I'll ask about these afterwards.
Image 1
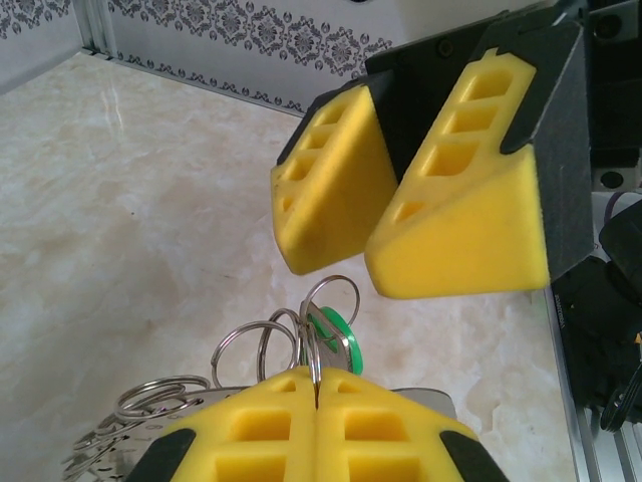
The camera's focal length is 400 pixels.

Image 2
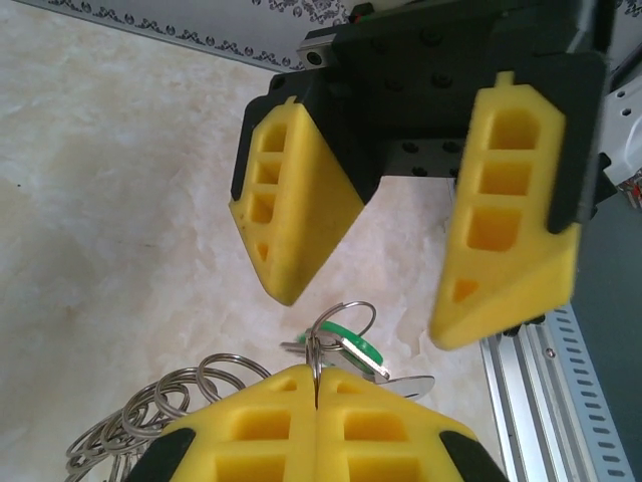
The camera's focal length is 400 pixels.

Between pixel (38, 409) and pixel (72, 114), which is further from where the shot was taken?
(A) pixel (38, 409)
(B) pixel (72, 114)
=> B
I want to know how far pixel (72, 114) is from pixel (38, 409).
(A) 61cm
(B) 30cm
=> B
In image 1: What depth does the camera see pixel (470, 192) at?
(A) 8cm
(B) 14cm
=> A
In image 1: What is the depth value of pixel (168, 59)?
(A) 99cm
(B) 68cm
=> B
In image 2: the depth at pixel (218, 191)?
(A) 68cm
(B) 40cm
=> B
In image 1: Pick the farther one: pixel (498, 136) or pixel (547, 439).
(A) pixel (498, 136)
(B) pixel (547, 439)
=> B
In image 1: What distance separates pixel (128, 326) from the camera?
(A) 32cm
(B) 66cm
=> A
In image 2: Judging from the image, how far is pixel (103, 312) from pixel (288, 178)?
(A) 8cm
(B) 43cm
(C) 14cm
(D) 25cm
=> D
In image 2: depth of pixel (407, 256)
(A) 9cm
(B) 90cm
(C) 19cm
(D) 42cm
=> D
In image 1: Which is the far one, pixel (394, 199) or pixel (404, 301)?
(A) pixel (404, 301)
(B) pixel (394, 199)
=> A
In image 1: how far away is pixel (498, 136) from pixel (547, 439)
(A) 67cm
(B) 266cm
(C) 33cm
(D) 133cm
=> C
